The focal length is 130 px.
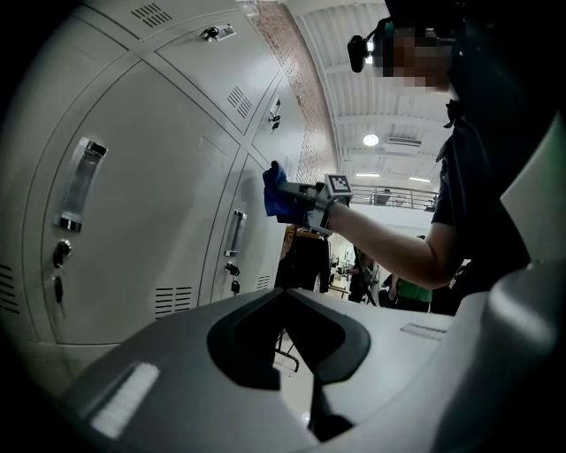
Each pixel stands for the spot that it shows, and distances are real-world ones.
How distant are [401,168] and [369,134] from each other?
1967 millimetres

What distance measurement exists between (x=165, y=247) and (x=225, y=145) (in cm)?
22.3

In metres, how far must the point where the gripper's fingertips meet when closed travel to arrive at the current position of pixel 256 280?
0.326

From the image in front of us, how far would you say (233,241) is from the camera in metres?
0.300

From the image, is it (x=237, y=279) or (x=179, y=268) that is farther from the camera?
(x=237, y=279)

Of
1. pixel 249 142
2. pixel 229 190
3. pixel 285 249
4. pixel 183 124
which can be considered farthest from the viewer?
pixel 285 249

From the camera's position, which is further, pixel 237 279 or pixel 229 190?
pixel 237 279

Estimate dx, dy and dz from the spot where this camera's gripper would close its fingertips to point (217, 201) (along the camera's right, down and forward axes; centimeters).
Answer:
(-13.9, -10.1, 13.8)

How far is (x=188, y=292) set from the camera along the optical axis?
0.668 ft

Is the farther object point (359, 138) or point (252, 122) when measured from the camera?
point (359, 138)

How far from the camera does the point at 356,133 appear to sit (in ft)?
12.293

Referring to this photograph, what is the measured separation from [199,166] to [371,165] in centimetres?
612.2

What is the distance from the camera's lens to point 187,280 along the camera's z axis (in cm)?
20.3

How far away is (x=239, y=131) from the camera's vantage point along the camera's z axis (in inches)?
10.46

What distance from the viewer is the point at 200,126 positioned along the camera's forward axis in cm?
18.4

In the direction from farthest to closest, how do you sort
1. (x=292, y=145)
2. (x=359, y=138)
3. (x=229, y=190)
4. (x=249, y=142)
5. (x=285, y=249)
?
(x=359, y=138)
(x=285, y=249)
(x=292, y=145)
(x=249, y=142)
(x=229, y=190)

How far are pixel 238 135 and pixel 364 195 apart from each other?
5.587m

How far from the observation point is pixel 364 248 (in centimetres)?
29.6

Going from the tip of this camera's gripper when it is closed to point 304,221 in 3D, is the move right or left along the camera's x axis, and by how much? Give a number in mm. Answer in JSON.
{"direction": "right", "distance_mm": 46}

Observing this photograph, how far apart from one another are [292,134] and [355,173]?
5.822m

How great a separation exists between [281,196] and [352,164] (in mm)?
5839

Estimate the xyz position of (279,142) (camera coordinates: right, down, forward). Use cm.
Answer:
(-1.1, -29.5, 43.3)

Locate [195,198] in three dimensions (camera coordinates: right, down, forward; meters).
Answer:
(-0.152, -0.047, 0.207)

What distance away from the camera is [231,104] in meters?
0.228

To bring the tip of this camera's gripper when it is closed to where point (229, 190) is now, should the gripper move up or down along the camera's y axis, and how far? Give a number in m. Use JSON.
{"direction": "up", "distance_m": 0.128}

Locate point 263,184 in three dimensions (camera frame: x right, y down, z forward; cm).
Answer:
(-5.7, -11.8, 37.4)

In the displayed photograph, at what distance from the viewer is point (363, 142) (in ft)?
12.851
